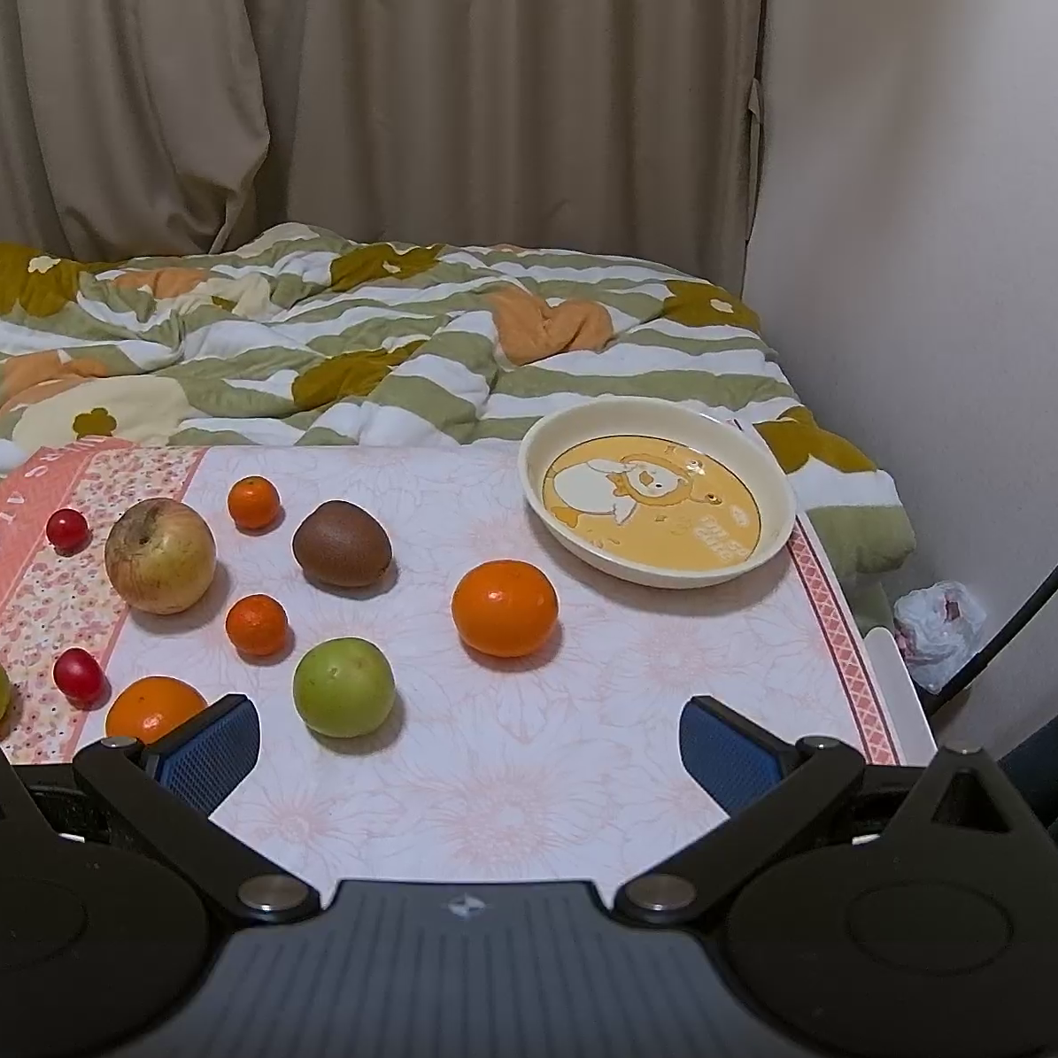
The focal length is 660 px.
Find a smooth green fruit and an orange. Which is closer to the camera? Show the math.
Smooth green fruit: at (344, 685), depth ≈ 31.1 cm
Orange: at (506, 601), depth ≈ 35.6 cm
Comparison: 31.1 < 35.6
Closer: smooth green fruit
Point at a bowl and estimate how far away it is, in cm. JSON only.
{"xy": [659, 493], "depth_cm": 47.3}
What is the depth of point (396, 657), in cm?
37.5
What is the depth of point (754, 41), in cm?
100.4
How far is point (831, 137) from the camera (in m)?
0.889
